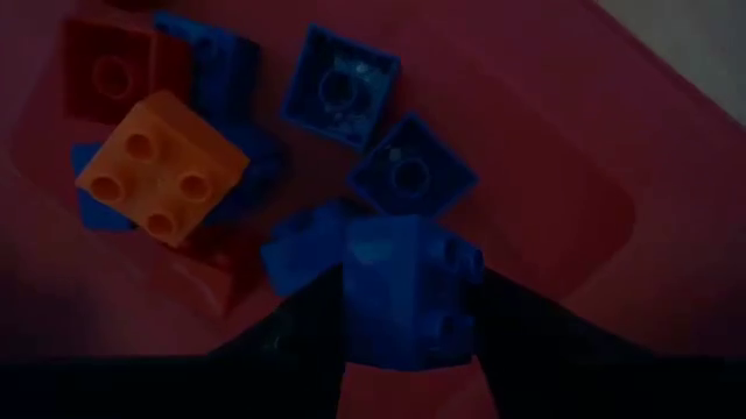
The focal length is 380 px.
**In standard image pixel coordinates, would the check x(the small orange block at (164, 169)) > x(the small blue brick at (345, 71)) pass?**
No.

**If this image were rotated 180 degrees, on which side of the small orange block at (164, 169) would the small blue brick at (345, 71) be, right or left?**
Left.

